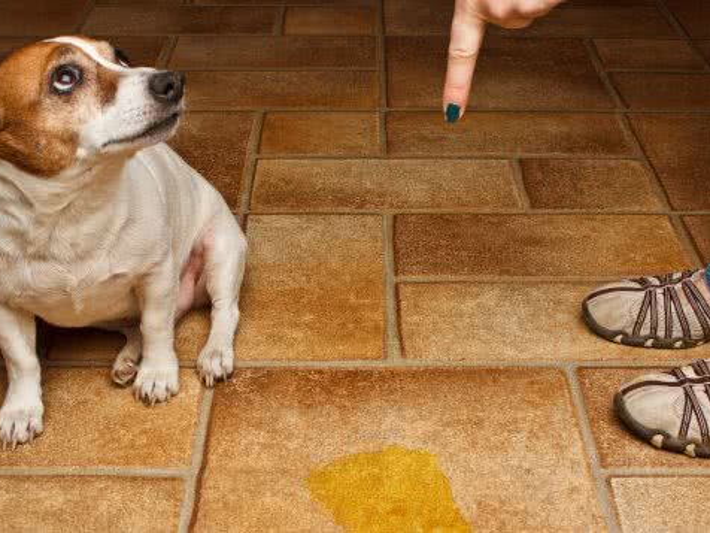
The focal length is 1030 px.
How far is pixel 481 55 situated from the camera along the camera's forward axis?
349cm

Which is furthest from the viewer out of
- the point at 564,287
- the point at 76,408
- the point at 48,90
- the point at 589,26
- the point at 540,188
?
the point at 589,26

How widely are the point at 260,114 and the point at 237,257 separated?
1049mm

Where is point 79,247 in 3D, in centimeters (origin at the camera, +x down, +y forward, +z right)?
(-3, 170, -45)

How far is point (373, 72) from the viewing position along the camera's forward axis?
333 centimetres

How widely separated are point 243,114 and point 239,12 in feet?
3.03

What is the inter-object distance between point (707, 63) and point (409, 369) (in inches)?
76.9

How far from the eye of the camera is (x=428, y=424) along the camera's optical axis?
6.05 ft

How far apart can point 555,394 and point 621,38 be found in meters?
2.05

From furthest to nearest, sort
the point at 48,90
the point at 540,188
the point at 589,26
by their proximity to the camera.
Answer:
1. the point at 589,26
2. the point at 540,188
3. the point at 48,90

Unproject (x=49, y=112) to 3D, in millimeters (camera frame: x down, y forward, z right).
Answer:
(-234, 1588, -465)

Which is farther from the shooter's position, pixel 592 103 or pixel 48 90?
pixel 592 103

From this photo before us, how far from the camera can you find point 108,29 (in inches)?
143

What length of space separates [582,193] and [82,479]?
4.81ft

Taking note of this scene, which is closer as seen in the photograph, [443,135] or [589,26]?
[443,135]

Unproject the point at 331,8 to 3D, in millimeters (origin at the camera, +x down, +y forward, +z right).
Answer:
(-972, 3889, -87)

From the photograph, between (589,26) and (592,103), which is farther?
(589,26)

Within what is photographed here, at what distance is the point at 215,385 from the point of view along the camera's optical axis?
6.38ft

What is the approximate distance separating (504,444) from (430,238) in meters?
0.75

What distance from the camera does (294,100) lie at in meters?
3.14

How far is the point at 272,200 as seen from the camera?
2.60 meters

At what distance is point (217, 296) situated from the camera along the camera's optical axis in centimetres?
205

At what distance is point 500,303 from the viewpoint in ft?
7.17
